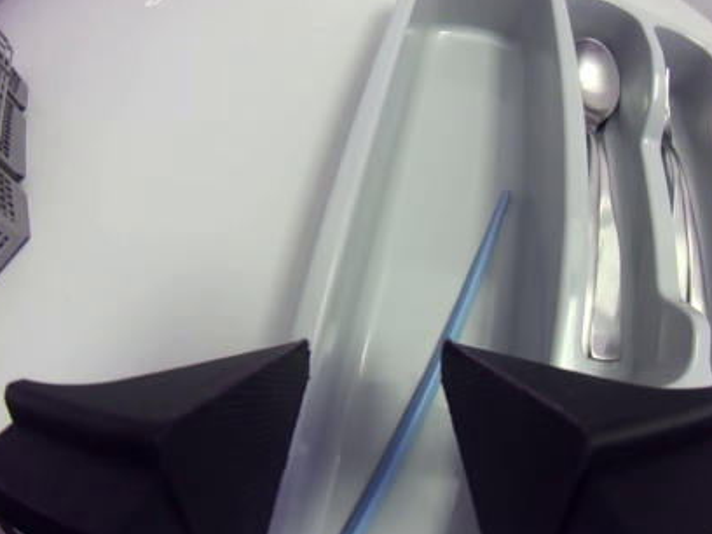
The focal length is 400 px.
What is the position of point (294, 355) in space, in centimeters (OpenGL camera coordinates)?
(-1.8, -2.5, -11.0)

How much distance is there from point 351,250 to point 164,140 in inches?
6.05

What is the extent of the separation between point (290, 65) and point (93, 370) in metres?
0.214

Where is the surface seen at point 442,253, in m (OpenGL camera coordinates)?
(0.039, 0.006, -0.177)

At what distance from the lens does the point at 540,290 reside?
0.455ft

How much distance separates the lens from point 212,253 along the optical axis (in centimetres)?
18.5

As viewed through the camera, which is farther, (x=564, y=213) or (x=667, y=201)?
(x=667, y=201)

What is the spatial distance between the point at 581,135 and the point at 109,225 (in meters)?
0.243

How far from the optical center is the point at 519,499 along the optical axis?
0.067m

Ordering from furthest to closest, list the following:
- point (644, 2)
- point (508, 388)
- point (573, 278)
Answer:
1. point (644, 2)
2. point (573, 278)
3. point (508, 388)

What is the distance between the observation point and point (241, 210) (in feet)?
0.632

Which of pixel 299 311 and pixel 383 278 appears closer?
pixel 299 311

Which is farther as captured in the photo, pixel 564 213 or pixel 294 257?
pixel 294 257

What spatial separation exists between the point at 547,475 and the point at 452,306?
0.374 ft

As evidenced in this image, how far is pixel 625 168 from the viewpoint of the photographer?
18.1 centimetres

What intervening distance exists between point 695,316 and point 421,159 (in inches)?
5.92

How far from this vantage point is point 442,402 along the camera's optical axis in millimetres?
155

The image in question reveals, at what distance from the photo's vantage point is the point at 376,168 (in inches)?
6.10

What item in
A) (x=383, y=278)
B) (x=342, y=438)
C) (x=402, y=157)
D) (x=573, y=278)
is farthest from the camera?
(x=402, y=157)

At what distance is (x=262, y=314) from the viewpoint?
17.3cm

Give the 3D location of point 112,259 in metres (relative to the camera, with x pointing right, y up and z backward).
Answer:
(-0.133, 0.003, -0.188)

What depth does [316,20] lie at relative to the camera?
0.810ft

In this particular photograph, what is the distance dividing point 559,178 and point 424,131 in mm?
85
